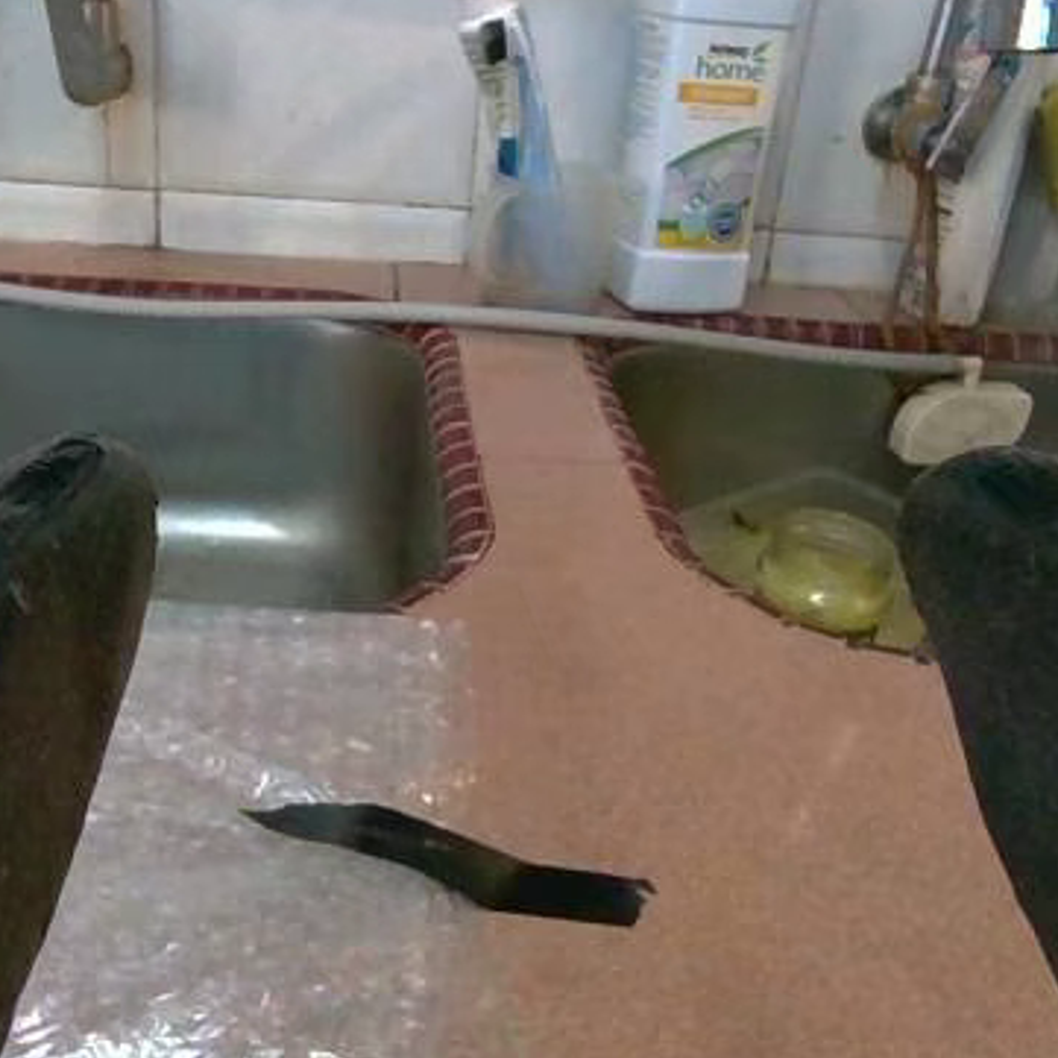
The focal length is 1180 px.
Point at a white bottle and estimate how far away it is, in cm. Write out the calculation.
Location: (722, 4)
Opposite edges: (630, 89), (772, 113)
Size in the image = √((772 − 630)² + (113 − 89)²) = 144 px
Real size ≈ 7.9 cm
Distance from the camera = focal length × real size ÷ size in the image = 1180 × 7.9 ÷ 144 = 64.7 cm
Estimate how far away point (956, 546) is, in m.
0.09
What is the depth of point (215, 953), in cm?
23.9
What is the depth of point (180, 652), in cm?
32.8
